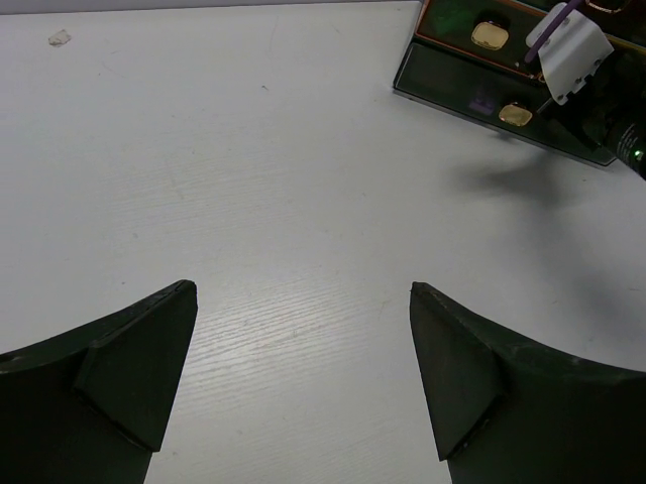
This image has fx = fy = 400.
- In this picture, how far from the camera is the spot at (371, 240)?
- Close to 44.6 cm.
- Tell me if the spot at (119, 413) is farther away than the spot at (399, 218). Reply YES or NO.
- NO.
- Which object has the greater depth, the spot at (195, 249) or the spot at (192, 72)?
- The spot at (192, 72) is more distant.
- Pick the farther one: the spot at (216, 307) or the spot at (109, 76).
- That would be the spot at (109, 76).
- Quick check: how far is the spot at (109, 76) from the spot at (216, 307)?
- roughly 33.0 cm
